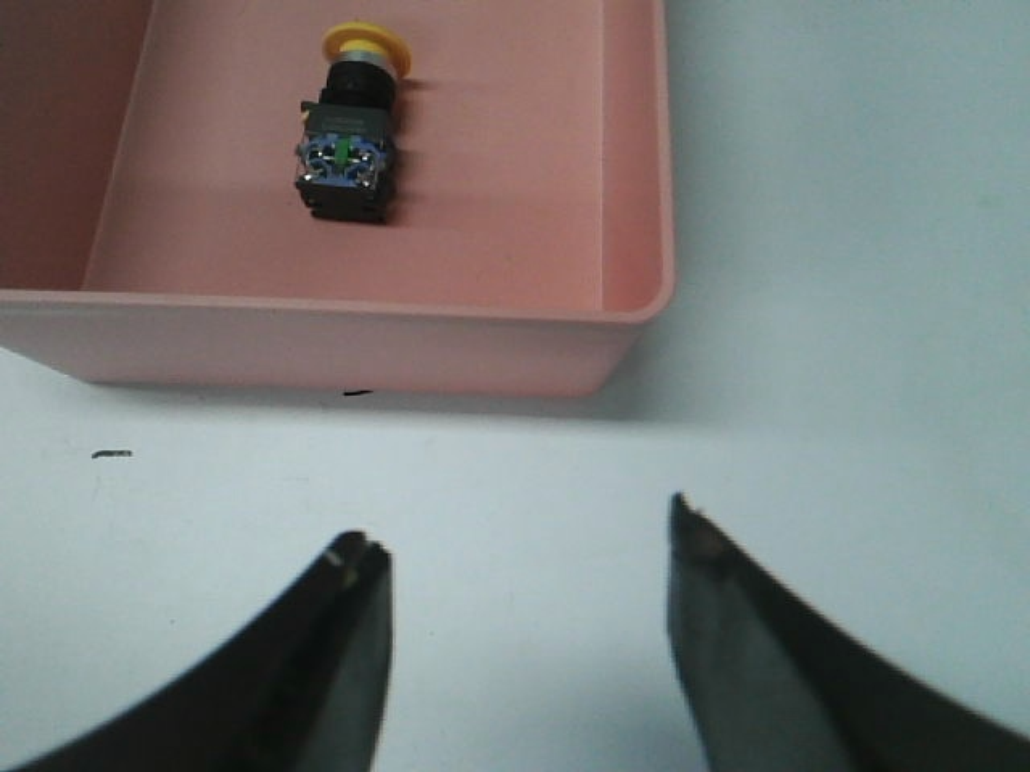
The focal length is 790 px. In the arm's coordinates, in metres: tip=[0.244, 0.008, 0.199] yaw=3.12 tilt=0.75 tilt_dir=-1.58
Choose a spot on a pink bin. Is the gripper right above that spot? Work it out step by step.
Pink bin: at (166, 258)
Where the gripper would land: (533, 652)
Gap right in the image ≈ -0.154 m
Gap up in the image ≈ 0.161 m
Image right, in the arm's axes = (cos(yaw), sin(yaw)) = (cos(3.12), sin(3.12)) = (-1.000, 0.022)
Image up, in the arm's axes = (-sin(yaw), cos(yaw)) = (-0.022, -1.000)
Move = gap right × image right + gap up × image up = -0.154 × (-1.000, 0.022) + 0.161 × (-0.022, -1.000) = (0.150, -0.164) m
Target = tip + move = (0.244, 0.008) + (0.150, -0.164) = (0.394, -0.156) m
Length of the move = √(0.150² + (-0.164)²) = 0.222 m
Lined up (within 0.02 m)? 0.222 ≥ 0.02, so no
